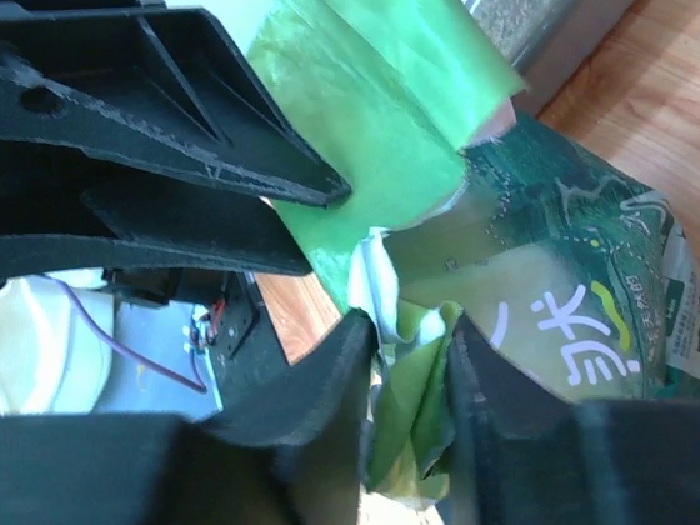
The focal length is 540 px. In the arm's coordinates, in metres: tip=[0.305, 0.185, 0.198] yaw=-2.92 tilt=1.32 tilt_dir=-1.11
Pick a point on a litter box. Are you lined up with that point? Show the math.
Litter box: at (588, 23)
Spot straight below the gripper: (647, 379)
Offset right in the picture: about 0.015 m (as if seen from straight overhead; perspective puts the point's pixel left of the landing spot)
Offset up in the picture: about 0.192 m
Picture right, in the arm's axes = (cos(yaw), sin(yaw)) = (cos(-2.92), sin(-2.92)) = (-0.976, -0.220)
Picture up, in the arm's axes = (-sin(yaw), cos(yaw)) = (0.220, -0.976)
Move = offset right * picture right + offset up * picture up = 0.015 * (-0.976, -0.220) + 0.192 * (0.220, -0.976) = (0.028, -0.191) m
New position = tip + move = (0.305, 0.185) + (0.028, -0.191) = (0.333, -0.006) m
Distance to move = sqrt(0.028^2 + (-0.191)^2) = 0.193 m
Lined up (within 0.02 m)? 0.193 >= 0.02, so no
